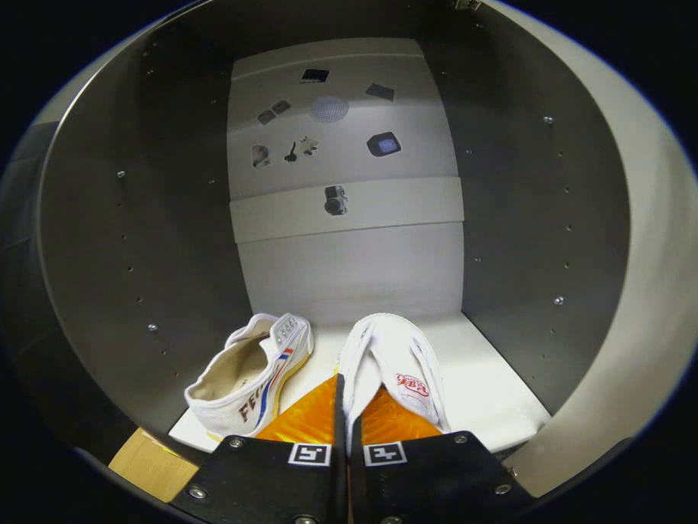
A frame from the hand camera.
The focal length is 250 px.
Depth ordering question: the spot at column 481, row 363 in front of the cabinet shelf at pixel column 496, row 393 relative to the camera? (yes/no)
no

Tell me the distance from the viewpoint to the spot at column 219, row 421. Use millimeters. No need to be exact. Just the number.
123

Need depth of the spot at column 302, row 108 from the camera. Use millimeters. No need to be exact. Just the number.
315

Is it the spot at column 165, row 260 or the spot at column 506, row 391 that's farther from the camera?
spot at column 165, row 260

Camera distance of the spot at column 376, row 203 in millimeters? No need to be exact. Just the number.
346

